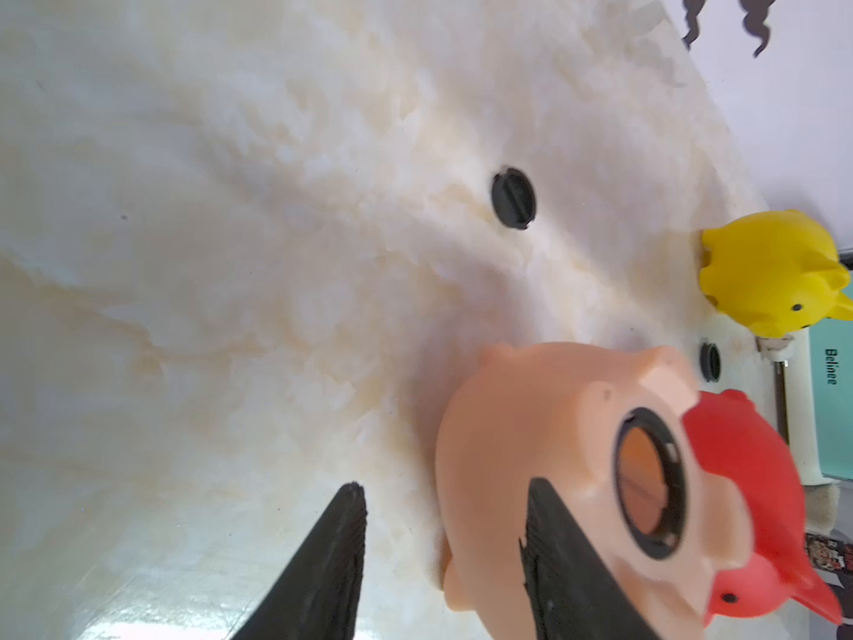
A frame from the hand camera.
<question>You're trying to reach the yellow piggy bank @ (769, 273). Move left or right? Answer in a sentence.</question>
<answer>Relative to the end effector, the yellow piggy bank @ (769, 273) falls on the right.</answer>
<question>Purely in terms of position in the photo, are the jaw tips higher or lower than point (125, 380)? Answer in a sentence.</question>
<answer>In the photo, the jaw tips appear lower than point (125, 380).</answer>
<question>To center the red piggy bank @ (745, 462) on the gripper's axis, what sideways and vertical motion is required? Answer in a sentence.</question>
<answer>The sideways and vertical offset from the gripper's axis to the red piggy bank @ (745, 462) is 16.3 centimeters to the right and 9.0 centimeters down.</answer>
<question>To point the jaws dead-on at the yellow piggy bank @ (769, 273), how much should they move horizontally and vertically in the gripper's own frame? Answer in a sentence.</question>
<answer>The alignment correction needed for the yellow piggy bank @ (769, 273) in the gripper frame is 30.1 centimeters to the right and 7.4 centimeters down.</answer>
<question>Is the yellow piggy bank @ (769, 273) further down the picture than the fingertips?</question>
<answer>No.</answer>
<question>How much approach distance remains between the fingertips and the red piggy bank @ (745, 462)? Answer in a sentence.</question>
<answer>For the fingertips to be even with the red piggy bank @ (745, 462), the arm must advance 8.7 centimeters.</answer>
